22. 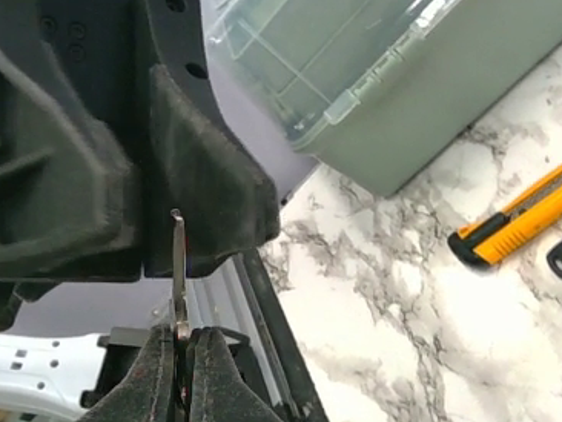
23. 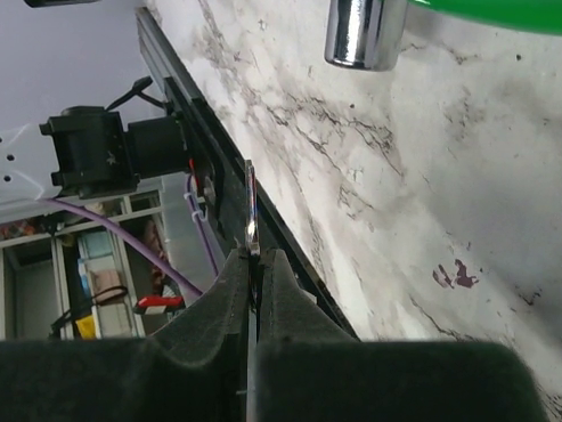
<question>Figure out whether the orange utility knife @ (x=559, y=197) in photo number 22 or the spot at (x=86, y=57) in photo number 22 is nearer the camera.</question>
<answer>Looks like the spot at (x=86, y=57) in photo number 22.</answer>
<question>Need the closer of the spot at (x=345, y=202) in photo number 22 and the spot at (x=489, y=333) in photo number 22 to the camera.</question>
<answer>The spot at (x=489, y=333) in photo number 22 sits closer.</answer>
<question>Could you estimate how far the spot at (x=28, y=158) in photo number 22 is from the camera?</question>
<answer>It's 0.143m away.</answer>
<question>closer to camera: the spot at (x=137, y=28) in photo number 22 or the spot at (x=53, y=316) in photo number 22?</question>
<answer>Should be the spot at (x=137, y=28) in photo number 22.</answer>
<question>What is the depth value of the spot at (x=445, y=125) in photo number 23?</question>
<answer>Maybe 0.143m.</answer>
